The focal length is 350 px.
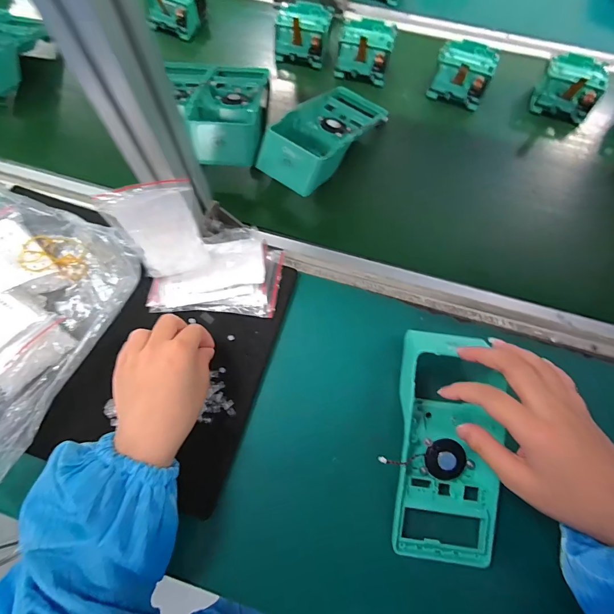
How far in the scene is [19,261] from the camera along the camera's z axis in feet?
1.140

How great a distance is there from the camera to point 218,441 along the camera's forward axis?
325mm

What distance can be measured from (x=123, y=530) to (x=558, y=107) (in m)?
0.675

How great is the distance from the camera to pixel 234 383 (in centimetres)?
34.0

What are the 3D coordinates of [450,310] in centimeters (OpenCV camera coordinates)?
(15.6, 0.4, 38.4)

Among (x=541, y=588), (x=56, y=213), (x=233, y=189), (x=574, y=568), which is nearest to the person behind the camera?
(x=574, y=568)

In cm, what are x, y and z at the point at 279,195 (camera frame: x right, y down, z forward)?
(-3.3, -13.8, 43.4)

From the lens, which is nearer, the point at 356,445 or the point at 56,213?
the point at 356,445

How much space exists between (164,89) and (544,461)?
36.5 centimetres

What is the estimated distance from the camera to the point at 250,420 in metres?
0.334

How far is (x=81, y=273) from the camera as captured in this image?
37.7 centimetres

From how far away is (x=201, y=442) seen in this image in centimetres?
32.1

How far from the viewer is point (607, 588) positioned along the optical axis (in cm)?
19.5

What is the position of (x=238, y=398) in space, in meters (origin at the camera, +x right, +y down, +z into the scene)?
(-0.065, 0.087, 0.335)

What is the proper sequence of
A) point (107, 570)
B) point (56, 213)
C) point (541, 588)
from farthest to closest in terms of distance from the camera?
point (56, 213) > point (541, 588) > point (107, 570)

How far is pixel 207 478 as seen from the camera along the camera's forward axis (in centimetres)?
31.8

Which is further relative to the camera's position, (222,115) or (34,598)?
(222,115)

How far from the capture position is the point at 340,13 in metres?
0.546

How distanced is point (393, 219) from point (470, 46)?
258 millimetres

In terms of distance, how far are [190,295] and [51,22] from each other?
0.224 metres

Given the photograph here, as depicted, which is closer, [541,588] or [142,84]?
[142,84]

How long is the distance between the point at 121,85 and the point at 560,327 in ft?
1.476

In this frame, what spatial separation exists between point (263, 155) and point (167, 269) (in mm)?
176
